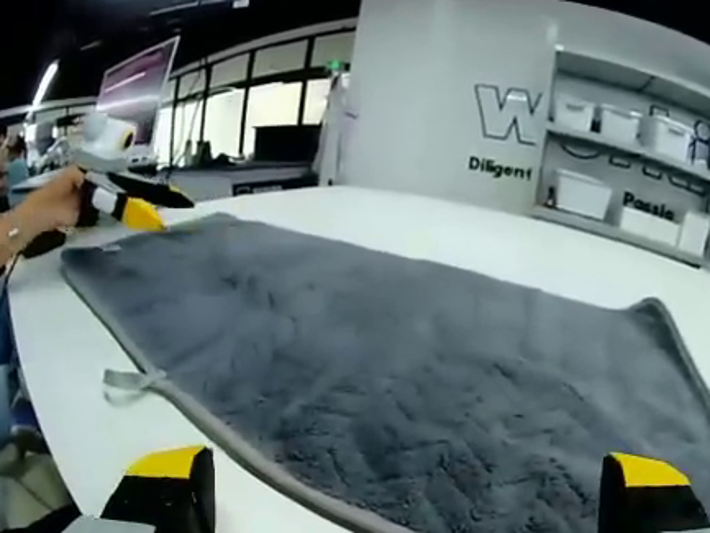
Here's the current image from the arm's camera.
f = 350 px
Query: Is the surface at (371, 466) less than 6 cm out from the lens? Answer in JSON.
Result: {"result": false}
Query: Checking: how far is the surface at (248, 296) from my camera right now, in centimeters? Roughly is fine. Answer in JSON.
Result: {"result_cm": 29}
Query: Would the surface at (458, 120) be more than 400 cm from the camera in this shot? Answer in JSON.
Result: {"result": false}
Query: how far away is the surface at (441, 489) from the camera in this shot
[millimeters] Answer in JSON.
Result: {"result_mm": 119}
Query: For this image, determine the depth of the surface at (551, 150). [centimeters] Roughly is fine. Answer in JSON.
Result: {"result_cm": 227}
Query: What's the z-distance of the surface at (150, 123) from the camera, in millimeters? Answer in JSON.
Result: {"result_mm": 551}
